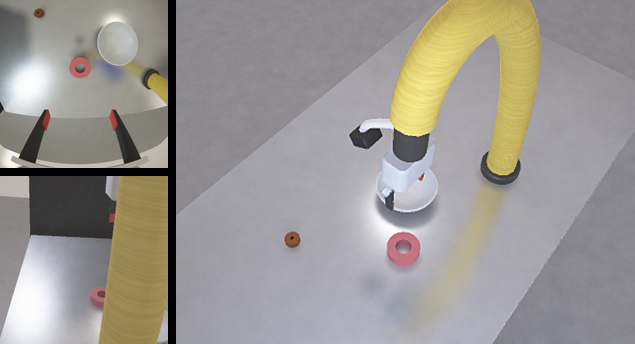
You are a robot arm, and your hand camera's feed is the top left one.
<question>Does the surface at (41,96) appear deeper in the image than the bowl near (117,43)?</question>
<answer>yes</answer>
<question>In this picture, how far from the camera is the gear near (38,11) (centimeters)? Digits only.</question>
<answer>18.9</answer>
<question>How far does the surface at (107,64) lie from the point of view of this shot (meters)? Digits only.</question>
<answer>0.292</answer>
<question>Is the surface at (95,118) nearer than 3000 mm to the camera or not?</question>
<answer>yes</answer>
